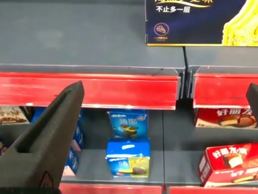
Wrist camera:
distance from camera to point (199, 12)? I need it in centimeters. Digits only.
21.1
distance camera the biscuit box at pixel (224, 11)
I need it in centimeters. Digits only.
20.5
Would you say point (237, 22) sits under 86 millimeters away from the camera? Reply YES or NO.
NO
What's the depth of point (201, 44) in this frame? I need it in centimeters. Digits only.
23.9
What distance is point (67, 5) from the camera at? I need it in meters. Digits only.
0.320
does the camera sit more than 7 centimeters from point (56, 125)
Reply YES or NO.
YES
